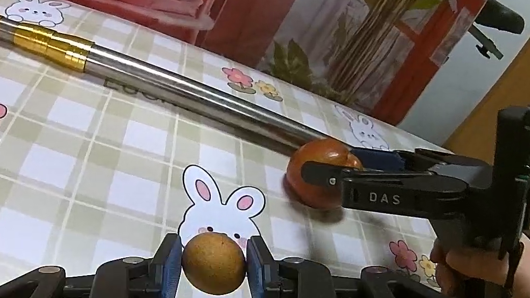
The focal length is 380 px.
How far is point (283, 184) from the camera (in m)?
0.345
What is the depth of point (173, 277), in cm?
12.2
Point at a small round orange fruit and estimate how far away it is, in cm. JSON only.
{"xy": [214, 267], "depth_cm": 14.4}
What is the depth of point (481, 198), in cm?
20.6
